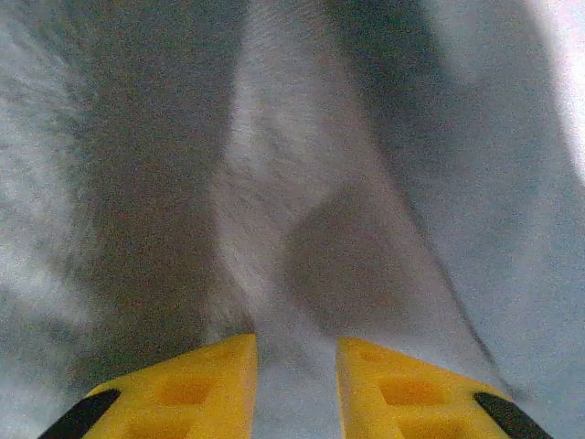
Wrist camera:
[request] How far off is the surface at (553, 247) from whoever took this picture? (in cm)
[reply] Depth: 15.2 centimeters.
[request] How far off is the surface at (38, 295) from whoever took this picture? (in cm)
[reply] Depth: 7.8 centimeters.
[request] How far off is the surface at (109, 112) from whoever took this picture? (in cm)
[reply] Depth: 7.2 centimeters.
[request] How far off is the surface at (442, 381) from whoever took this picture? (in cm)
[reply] Depth: 6.8 centimeters.
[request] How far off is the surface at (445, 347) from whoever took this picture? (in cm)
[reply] Depth: 14.5 centimeters.
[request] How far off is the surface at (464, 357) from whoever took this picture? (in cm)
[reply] Depth: 15.2 centimeters.
